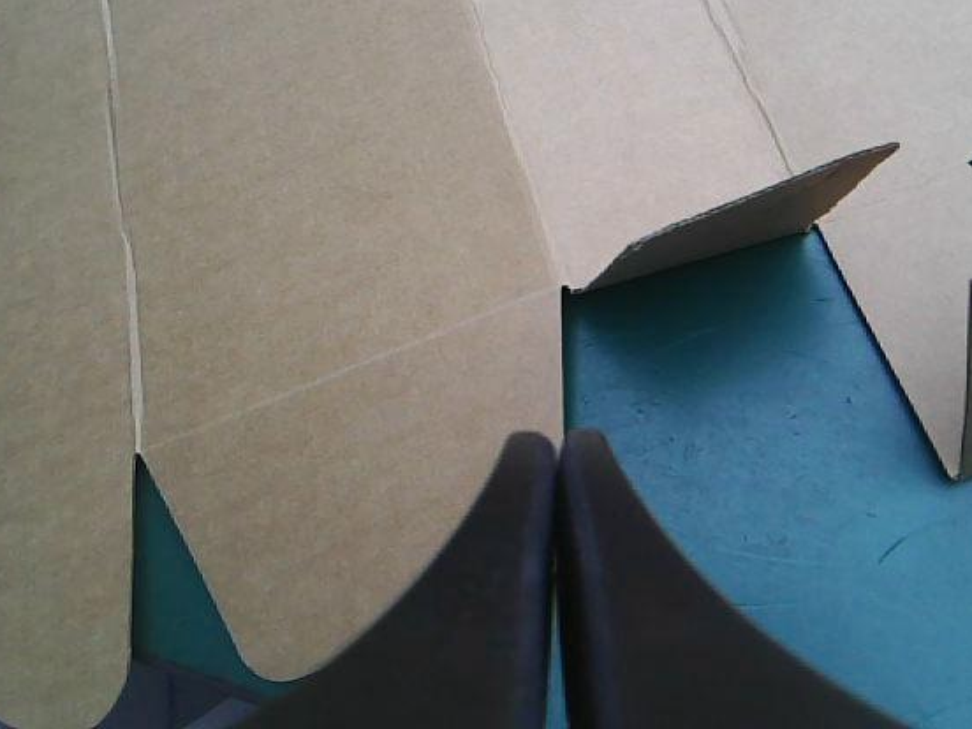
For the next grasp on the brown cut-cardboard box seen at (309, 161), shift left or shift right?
Measured against the claw, the brown cut-cardboard box seen at (309, 161) lies left.
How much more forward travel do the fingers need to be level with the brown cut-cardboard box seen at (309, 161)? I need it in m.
Measured along the approach axis, the fingertips are short of the brown cut-cardboard box seen at (309, 161) by 0.271 meters.
